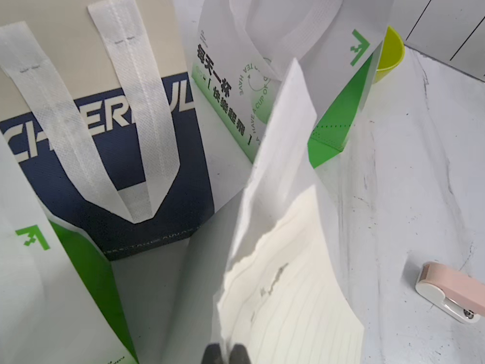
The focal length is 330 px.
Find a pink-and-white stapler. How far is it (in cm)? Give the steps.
Pixel: (454, 291)
Opposite edges: (449, 314), (468, 276)
Apparent size = √((468 - 449)² + (314 - 276)²) = 42 px
True size ≈ 4.3 cm
Depth = focal length · true size / apparent size = 330 · 4.3 / 42 = 33.8 cm
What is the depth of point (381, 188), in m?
0.39
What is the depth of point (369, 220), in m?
0.37
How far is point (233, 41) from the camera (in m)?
0.34
